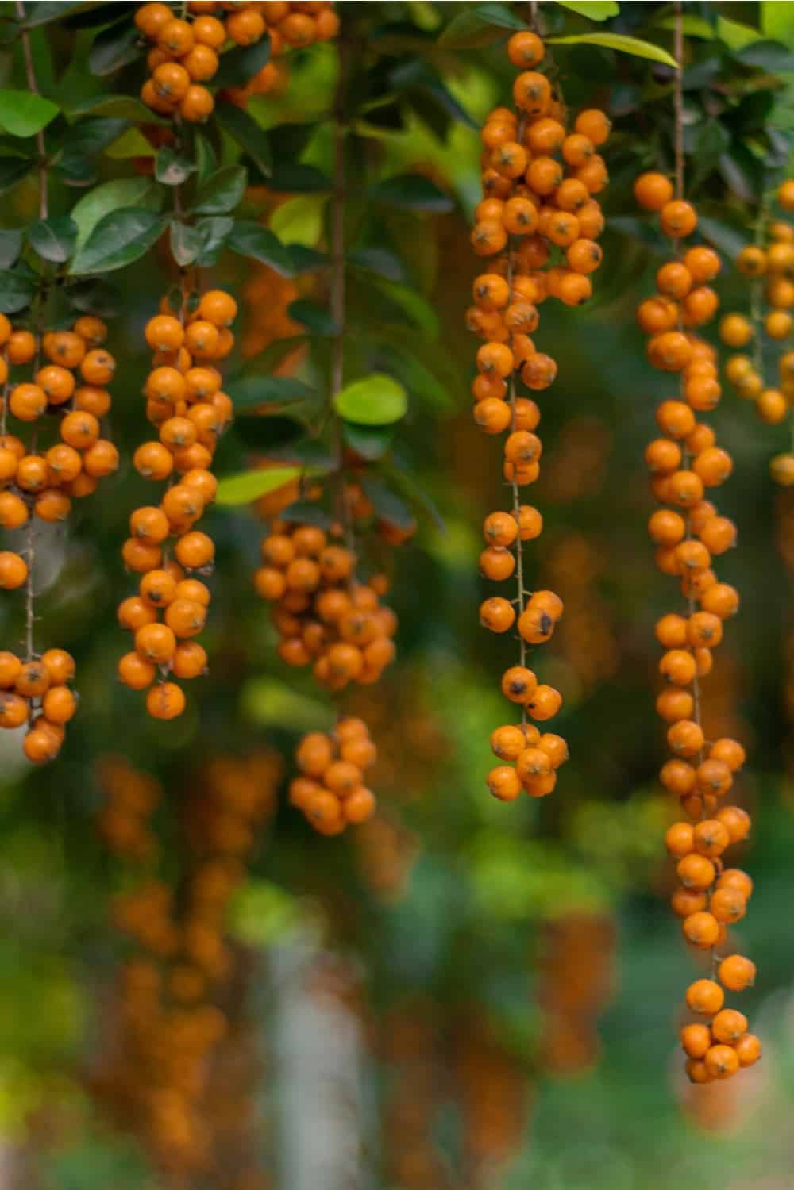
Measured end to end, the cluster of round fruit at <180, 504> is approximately 110 millimeters.
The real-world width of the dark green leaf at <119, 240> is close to 14 millimeters.
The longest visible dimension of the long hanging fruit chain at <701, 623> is 279 millimeters.
